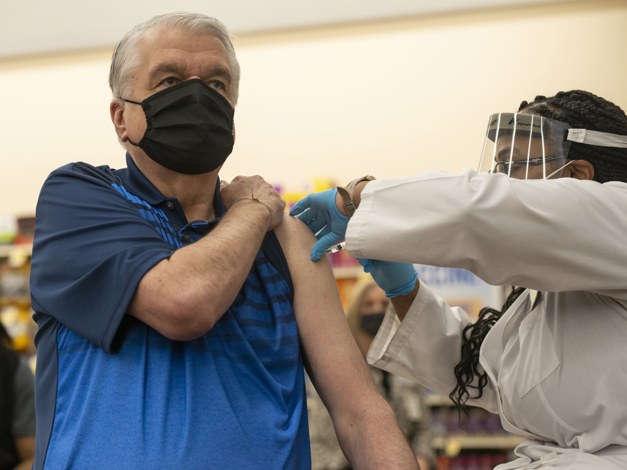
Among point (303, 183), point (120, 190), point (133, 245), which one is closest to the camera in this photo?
point (133, 245)

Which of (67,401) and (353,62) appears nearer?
(67,401)

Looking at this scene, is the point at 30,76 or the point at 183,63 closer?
the point at 183,63

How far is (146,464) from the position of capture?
1.07 metres

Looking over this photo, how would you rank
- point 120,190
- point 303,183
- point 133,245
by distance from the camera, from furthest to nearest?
point 303,183, point 120,190, point 133,245

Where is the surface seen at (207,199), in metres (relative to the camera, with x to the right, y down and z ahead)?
(-0.29, -0.10, 1.50)

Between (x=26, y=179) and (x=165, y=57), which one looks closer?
(x=165, y=57)

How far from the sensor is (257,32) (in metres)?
4.86

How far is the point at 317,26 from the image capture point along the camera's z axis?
4859 mm

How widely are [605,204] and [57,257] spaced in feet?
3.88

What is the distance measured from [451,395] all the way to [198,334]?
95 cm

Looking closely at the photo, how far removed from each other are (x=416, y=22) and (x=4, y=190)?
14.4ft

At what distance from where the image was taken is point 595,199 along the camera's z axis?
120 cm

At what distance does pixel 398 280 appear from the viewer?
167 centimetres

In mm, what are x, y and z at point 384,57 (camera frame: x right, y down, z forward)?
(637, -1596, 4947)

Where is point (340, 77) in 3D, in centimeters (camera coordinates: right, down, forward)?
(25, -145, 507)

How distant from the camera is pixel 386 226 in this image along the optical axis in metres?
1.22

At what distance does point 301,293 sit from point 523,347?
2.01ft

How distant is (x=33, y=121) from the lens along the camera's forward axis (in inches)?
217

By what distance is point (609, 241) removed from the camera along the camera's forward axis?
3.89 ft

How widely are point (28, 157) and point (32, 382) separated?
334cm

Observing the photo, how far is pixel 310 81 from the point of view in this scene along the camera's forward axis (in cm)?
513

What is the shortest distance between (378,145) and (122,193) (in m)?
3.91
